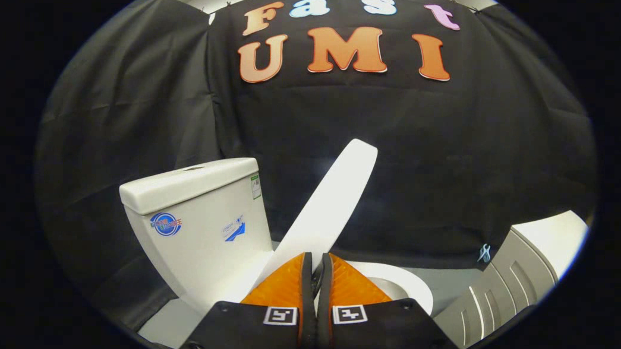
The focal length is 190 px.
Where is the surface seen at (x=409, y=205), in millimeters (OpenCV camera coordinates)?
(625, 225, 1088)

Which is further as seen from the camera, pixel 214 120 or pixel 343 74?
pixel 214 120

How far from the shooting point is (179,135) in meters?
1.081

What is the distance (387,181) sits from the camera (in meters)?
1.099

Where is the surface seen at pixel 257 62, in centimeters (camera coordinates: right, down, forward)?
(-38.8, -92.2, 111.0)

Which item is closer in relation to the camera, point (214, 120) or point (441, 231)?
point (441, 231)

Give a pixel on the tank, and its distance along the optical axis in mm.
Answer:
[197,216], 381 mm

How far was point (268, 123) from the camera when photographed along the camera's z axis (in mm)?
1259

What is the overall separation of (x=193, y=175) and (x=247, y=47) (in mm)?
1347

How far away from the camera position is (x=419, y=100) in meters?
0.857

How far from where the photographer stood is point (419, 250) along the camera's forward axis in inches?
45.21

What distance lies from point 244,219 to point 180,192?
0.269m

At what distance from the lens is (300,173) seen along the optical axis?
4.279ft

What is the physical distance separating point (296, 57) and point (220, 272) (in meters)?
1.323

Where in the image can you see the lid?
(328, 205)

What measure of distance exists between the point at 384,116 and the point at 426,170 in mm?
442

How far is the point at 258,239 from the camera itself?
629 millimetres

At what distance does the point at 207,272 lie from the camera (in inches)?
14.78

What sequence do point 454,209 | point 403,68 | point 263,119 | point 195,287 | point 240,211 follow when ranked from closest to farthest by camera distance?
point 195,287 < point 240,211 < point 403,68 < point 454,209 < point 263,119
